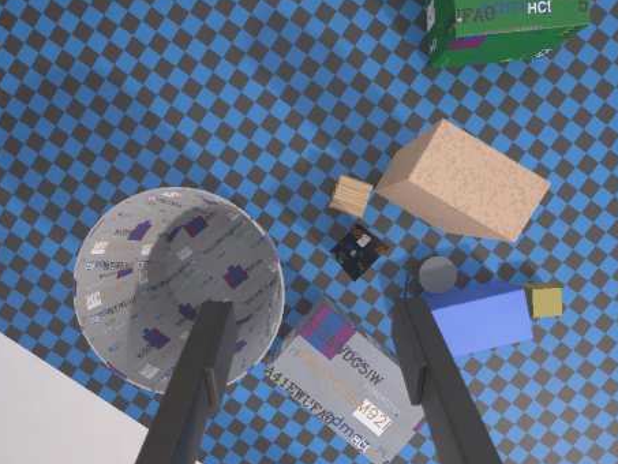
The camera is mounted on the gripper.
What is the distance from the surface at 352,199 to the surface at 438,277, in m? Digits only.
0.119
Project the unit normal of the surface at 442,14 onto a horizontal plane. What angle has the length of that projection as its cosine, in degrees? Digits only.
0
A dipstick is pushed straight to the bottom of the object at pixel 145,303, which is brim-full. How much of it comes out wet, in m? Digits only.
0.128
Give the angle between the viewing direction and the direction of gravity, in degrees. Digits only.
3
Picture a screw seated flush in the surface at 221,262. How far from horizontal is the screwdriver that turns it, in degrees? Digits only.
90
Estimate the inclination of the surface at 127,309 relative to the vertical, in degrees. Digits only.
7
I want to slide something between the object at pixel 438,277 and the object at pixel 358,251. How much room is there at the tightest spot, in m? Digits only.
0.052
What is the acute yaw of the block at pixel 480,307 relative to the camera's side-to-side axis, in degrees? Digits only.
14
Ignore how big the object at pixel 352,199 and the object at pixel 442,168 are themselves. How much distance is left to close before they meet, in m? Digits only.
0.006
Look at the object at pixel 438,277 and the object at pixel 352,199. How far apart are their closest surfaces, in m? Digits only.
0.078
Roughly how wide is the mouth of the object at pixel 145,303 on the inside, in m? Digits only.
0.145
